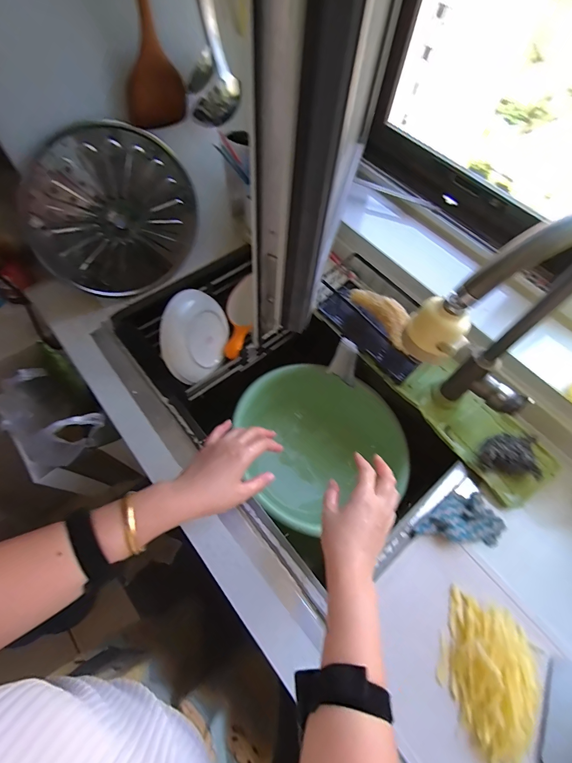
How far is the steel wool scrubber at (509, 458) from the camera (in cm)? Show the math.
Edge pixels: (476, 462), (540, 467)
True span: about 10.4 cm
Span in pixels = sqrt((540 - 476)^2 + (467 - 462)^2) = 64 px
Focal length: about 350 px
Distance from the camera = focal length * true span / span in pixels = 350 * 10.4 / 64 = 56.9 cm
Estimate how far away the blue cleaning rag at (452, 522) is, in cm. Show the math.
Edge pixels: (418, 521), (506, 529)
True span: about 13.5 cm
Span in pixels = sqrt((506 - 418)^2 + (529 - 521)^2) = 88 px
Distance from the camera = focal length * true span / span in pixels = 350 * 13.5 / 88 = 53.7 cm
